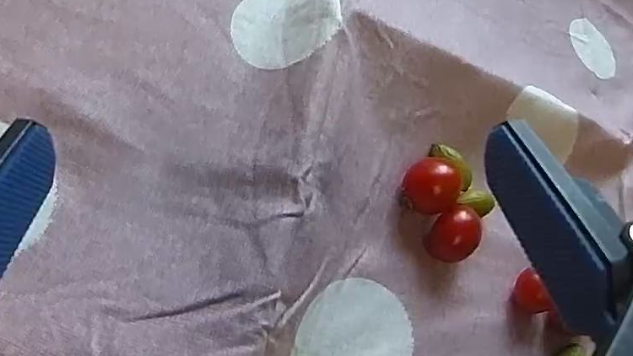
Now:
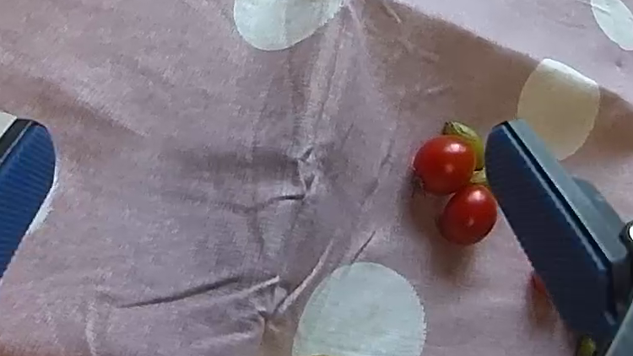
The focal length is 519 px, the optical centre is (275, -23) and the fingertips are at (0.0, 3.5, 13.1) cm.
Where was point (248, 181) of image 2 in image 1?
[249, 198]
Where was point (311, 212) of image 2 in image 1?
[310, 229]
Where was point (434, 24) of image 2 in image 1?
[425, 49]
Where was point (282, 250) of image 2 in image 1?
[283, 266]
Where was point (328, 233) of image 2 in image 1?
[324, 250]
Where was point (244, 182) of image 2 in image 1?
[245, 199]
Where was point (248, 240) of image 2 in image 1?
[251, 256]
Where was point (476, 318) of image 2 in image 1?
[461, 333]
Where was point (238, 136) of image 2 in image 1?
[238, 154]
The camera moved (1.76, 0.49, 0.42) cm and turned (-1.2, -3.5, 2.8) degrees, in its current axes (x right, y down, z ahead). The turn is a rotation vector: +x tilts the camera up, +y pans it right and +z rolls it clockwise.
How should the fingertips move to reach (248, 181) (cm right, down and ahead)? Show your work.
Match in image 1: (249, 198)
Lens distortion: large, but it mostly cancels out here
Without the rotation = (249, 198) rotated by (1.2, 3.5, -2.8) degrees = (291, 185)
Disparity in x = 291 - 248 = 43 px
Pixels from centre = 291 - 275 = 16 px
Depth = (focal length × move right - pixels from centre × move ahead) / disparity = (519 × 1.76 - 16 × 0.42) / 43 = (913.44 - 6.72) / 43 = 906.72 / 43 = 21.1 cm
Right of the camera ≈ -1.2 cm
Down from the camera ≈ 8.8 cm
From the fingertips = (right, down, depth) - fingertips = (-1.2, 8.8, 21.1) - (0.0, 3.5, 13.1) = (-1.2, 5.3, 8.0) cm
If I closed now, would that point be between the fingertips? no
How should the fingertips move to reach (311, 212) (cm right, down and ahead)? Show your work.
Match in image 1: (310, 229)
Lens distortion: large, but it mostly cancels out here
Without the rotation = (310, 229) rotated by (1.2, 3.5, -2.8) degrees = (354, 215)
Disparity in x = 354 - 311 = 43 px
Pixels from centre = 354 - 275 = 79 px
Depth = (focal length × move right - pixels from centre × move ahead) / disparity = (519 × 1.76 - 79 × 0.42) / 43 = (913.44 - 33.18) / 43 = 880.26 / 43 = 20.5 cm
Right of the camera ≈ 1.5 cm
Down from the camera ≈ 10.0 cm
From the fingertips = (right, down, depth) - fingertips = (1.5, 10.0, 20.5) - (0.0, 3.5, 13.1) = (1.5, 6.5, 7.4) cm
If I closed now, would that point be between the fingertips? no
